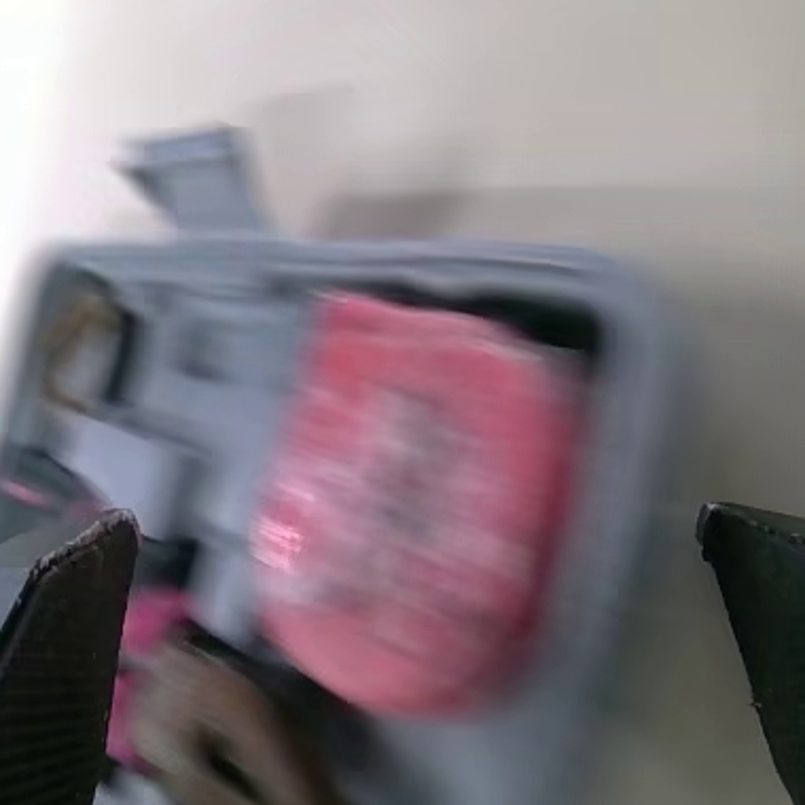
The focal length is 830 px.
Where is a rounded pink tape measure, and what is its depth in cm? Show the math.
Position in the image: (409, 496)
Endpoints: (358, 703), (466, 315)
Apparent span = √((466 - 358)² + (703 - 315)²) = 403 px
True span ≈ 5.1 cm
Depth = focal length · true span / apparent span = 830 · 5.1 / 403 = 10.5 cm
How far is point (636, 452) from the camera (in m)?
0.092
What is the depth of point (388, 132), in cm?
14.6
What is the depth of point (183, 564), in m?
0.162
